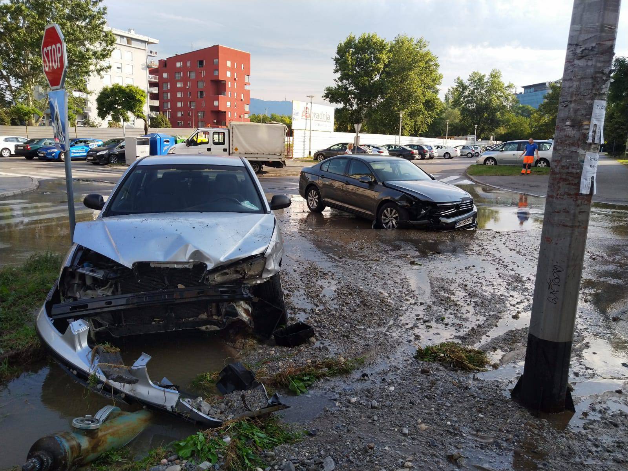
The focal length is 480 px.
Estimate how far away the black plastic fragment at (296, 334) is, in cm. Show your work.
Opposite edges: (275, 342), (313, 328)
True size ≈ 37.1 cm
Apparent size = √((313 - 275)² + (342 - 328)²) = 40 px
Distance = focal length · true size / apparent size = 480 · 37.1 / 40 = 445.2 cm
